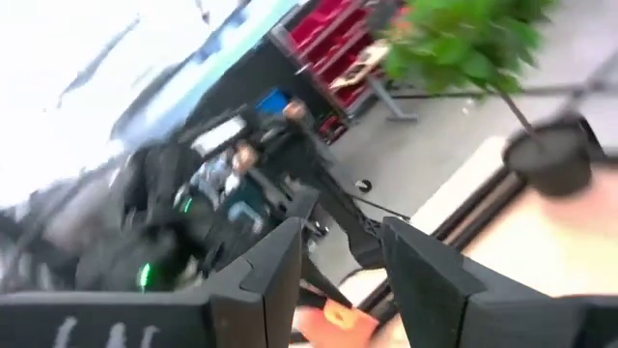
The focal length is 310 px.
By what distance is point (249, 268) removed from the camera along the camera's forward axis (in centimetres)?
6.8

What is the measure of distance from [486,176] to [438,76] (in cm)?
38.1

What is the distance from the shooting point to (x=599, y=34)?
201.2 centimetres

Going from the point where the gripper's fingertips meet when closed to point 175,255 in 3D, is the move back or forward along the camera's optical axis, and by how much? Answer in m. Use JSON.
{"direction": "forward", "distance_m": 0.177}

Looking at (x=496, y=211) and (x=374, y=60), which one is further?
(x=374, y=60)

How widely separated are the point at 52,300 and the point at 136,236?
28.8 cm

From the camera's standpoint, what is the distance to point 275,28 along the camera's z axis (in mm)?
4036

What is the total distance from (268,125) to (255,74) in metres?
3.800

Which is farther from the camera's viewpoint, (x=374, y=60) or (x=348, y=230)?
(x=374, y=60)

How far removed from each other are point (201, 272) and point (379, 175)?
2.633 meters

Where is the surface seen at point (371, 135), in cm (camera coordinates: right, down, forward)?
(71.0, -46.9, 366.8)

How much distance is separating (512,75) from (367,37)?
4085 mm

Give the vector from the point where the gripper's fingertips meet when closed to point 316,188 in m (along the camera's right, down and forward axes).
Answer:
(-0.001, 0.002, 0.425)

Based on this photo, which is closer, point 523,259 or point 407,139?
point 523,259

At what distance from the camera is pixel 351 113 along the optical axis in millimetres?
4312

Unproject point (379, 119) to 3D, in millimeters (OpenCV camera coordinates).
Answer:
(852, -695, 3848)

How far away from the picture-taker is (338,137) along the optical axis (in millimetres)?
4507

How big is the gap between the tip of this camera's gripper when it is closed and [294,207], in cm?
19.9

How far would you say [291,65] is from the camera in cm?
404.8

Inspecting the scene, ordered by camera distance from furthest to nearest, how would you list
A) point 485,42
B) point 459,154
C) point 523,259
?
point 459,154 → point 523,259 → point 485,42

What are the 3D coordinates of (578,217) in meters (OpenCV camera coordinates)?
(0.416, 0.065, 0.480)

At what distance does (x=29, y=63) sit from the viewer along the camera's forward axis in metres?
2.946

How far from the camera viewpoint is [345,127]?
4.385m

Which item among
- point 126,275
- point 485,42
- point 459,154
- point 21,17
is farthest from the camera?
point 21,17

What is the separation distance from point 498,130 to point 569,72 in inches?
21.71

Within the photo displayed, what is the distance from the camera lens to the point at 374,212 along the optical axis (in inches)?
96.61

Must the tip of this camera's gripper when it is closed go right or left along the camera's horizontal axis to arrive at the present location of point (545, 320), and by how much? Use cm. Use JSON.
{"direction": "right", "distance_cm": 2.0}
